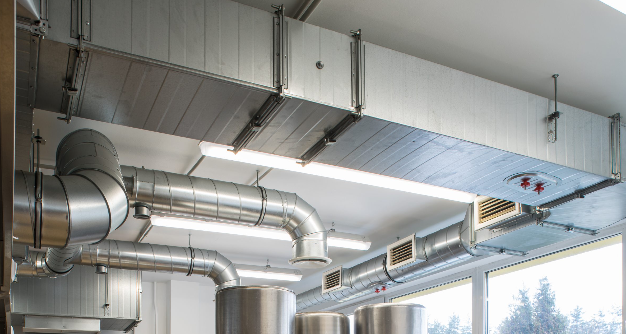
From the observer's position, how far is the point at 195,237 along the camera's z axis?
7.06 meters

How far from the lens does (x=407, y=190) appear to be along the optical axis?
13.8 ft

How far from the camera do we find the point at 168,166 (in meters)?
4.96

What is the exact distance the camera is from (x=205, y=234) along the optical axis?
273 inches

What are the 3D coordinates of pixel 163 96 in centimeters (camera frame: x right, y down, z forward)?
(-76, -36, 262)

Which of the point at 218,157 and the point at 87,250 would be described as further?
the point at 87,250

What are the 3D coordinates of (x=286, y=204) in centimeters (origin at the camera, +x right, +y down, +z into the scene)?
(-24, 34, 469)

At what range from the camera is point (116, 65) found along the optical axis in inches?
92.8

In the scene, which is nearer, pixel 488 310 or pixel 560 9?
pixel 560 9

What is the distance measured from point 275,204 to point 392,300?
4.80m

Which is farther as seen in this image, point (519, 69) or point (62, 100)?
point (519, 69)

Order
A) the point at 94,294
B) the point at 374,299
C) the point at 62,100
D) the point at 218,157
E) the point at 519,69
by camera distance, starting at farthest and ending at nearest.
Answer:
the point at 374,299 → the point at 94,294 → the point at 218,157 → the point at 519,69 → the point at 62,100

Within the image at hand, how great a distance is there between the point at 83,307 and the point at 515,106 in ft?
21.3

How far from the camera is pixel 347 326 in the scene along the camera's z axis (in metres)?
3.70

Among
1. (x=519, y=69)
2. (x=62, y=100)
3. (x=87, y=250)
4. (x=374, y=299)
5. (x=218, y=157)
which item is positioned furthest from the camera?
(x=374, y=299)

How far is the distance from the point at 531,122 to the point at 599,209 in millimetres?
1203

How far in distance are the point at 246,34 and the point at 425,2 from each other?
3.18ft

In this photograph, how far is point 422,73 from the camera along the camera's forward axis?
306 cm

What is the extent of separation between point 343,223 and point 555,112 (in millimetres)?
3437

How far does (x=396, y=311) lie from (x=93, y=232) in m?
2.01

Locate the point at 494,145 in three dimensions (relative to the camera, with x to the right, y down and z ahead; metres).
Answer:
(1.10, -0.13, 3.18)

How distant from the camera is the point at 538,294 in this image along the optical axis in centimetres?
588

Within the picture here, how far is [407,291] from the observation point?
834 centimetres
